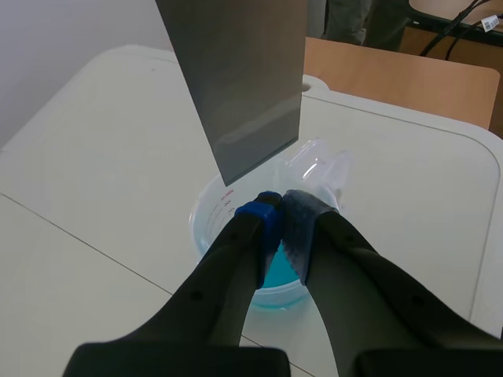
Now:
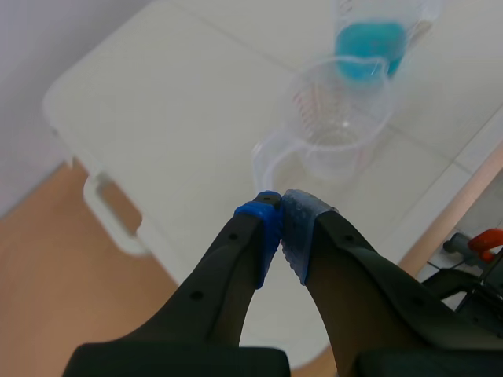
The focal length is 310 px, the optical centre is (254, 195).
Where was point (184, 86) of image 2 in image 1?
[16, 339]
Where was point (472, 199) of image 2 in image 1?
out of view
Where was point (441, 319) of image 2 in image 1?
on the gripper
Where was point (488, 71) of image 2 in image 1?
[430, 258]
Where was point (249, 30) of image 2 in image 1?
[108, 222]
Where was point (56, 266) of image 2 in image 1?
out of view
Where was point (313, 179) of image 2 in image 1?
out of view
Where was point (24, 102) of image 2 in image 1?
out of view
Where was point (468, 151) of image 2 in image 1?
out of view
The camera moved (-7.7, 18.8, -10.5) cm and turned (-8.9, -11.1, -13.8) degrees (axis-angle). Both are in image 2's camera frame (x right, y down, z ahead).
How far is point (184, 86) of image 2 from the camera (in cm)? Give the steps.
Match in image 1: (16, 339)
Lens distortion: small
With the camera's turn undone = (16, 339) rotated by (8.9, 11.1, 13.8) degrees = (90, 227)
Parallax in y = 227 - 86 = 141 px
Pixels from centre = 227 - 195 = 32 px
Depth = (focal length * move down - pixels from centre * move ahead) / parallax = (310 * 18.8 - 32 * (-10.5)) / 141 = (5828 - (-336)) / 141 = 6164 / 141 = 43.7 cm
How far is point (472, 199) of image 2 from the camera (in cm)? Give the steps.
Match in image 1: out of view, so can't triangulate
Estimated depth ≈ 28.2 cm
